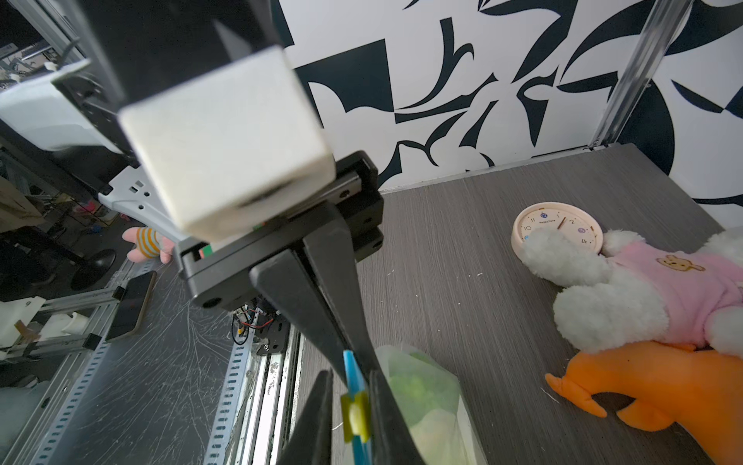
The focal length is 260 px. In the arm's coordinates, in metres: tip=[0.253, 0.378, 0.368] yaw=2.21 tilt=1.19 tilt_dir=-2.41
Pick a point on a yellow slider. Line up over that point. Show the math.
Yellow slider: pixel (356, 414)
Going straight down, the gripper lands at: (419, 453)
Gap right in the picture ≈ -0.001 m
Gap up in the picture ≈ -0.009 m (measured in the arm's xy plane; from this camera angle, the point appears above the landing spot)
Picture right, in the arm's axes = (cos(yaw), sin(yaw)) = (cos(2.21), sin(2.21)) = (-0.597, 0.803)
Picture up, in the arm's axes = (-sin(yaw), cos(yaw)) = (-0.803, -0.597)
Move = gap right * picture right + gap up * picture up = -0.001 * (-0.597, 0.803) + (-0.009) * (-0.803, -0.597) = (0.008, 0.005) m
Goal = tip + move = (0.253, 0.378) + (0.008, 0.005) = (0.261, 0.383) m
Length of the move = sqrt(0.008^2 + 0.005^2) = 0.009 m
Lined up already (within 0.02 m)? 0.009 < 0.02, so yes
